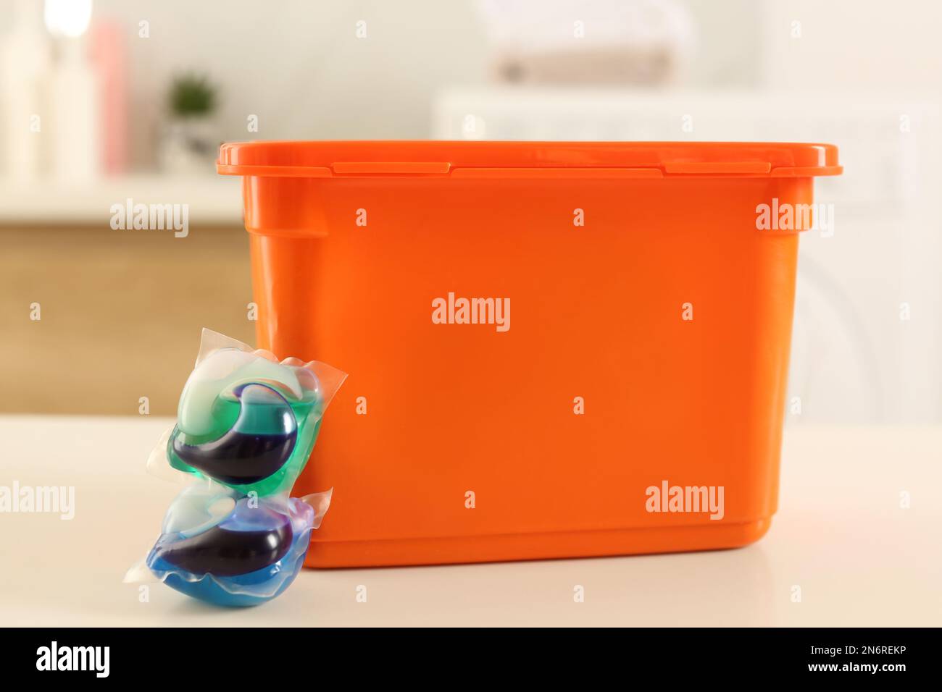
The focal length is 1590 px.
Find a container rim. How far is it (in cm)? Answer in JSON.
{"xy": [522, 159], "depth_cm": 52.7}
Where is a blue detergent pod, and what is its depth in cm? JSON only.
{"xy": [231, 547], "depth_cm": 49.3}
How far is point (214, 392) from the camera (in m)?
0.500
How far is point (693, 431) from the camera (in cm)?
56.2
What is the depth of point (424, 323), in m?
0.534
